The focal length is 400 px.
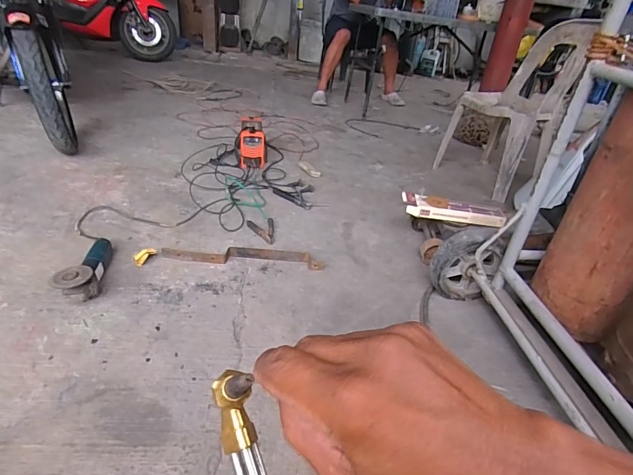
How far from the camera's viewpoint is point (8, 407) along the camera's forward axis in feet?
2.64

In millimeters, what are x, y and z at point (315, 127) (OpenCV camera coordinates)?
(-8, -726, 2645)

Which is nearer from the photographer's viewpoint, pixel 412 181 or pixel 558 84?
pixel 558 84

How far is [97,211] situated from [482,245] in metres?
1.34

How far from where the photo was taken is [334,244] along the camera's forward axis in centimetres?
146.2

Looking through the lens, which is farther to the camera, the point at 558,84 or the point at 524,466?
the point at 558,84

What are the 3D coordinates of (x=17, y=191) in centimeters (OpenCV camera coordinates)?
(-115.6, -17.7, 154.9)

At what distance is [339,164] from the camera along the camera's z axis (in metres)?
2.15

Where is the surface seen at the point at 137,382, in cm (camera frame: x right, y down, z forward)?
(-39.6, 32.0, 88.6)

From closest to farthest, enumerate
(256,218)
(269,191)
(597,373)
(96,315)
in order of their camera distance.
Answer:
(597,373), (96,315), (256,218), (269,191)

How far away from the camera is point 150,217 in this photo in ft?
4.86

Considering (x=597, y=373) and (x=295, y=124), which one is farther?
(x=295, y=124)

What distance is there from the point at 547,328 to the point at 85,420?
3.407ft

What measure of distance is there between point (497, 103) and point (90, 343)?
1.84 metres

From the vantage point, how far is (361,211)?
5.575 feet

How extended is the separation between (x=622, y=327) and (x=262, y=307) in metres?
0.86

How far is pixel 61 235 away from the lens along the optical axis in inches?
52.86

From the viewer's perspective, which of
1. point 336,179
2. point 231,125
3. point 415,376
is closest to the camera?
point 415,376

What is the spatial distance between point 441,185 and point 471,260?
0.99 m

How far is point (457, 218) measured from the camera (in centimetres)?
141.3

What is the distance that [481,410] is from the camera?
0.585 feet

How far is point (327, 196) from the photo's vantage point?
180.0 cm

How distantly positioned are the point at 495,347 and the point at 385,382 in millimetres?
1069
